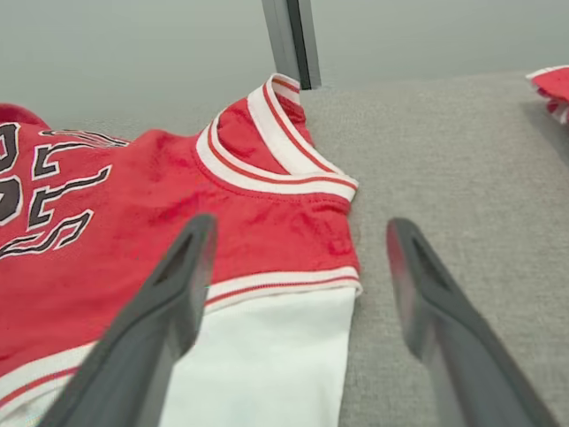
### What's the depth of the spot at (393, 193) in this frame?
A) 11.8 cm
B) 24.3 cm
B

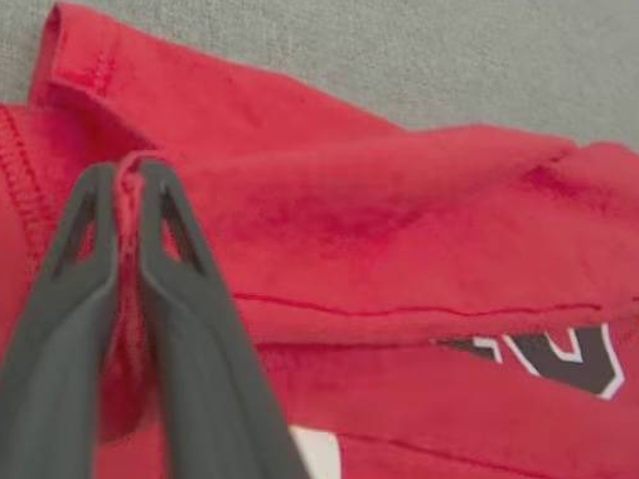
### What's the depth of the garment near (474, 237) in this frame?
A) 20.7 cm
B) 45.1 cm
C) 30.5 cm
A

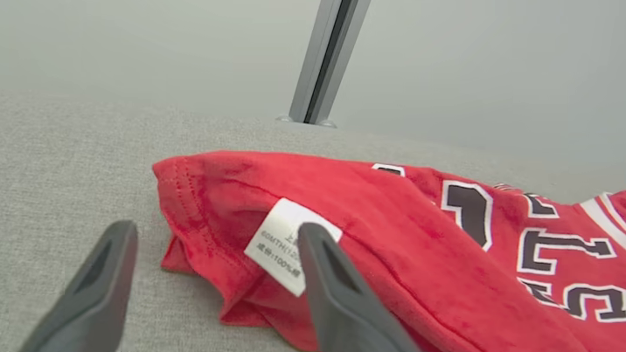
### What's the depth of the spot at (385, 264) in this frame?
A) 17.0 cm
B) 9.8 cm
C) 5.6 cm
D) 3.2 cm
A

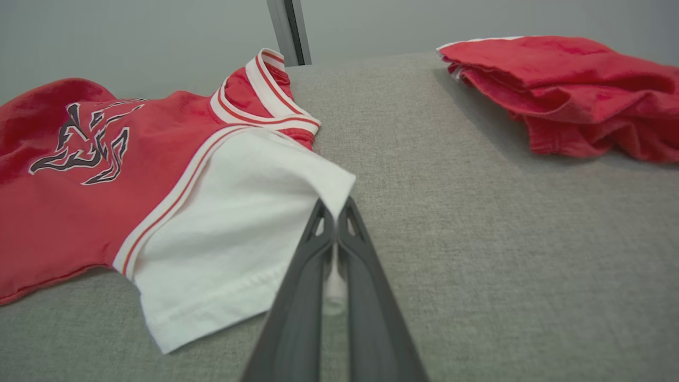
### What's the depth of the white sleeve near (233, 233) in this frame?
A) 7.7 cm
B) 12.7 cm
B

